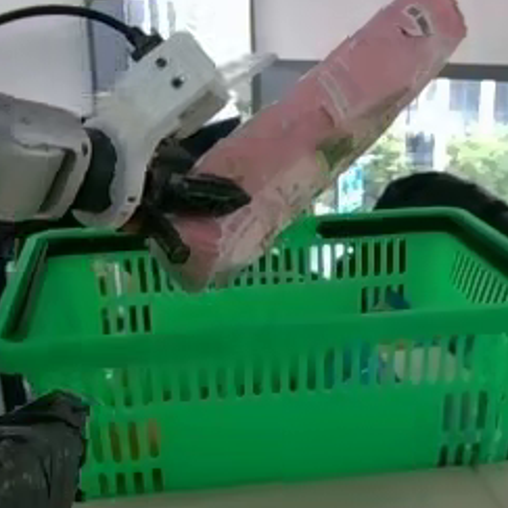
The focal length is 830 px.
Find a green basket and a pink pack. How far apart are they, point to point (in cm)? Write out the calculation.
Green basket: pixel (304, 375), depth ≈ 53.6 cm
Pink pack: pixel (314, 120), depth ≈ 54.9 cm
Offset in the image plane ≈ 17.0 cm
Depth offset = 54.9 - 53.6 = 1.3 cm
Straight-line distance = √(offset in the image plane² + depth offset²) = √(17.0² + 1.3²) = 17.0 cm
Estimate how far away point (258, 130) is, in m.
0.54
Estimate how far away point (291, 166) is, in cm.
54.4
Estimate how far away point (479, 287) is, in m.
0.66
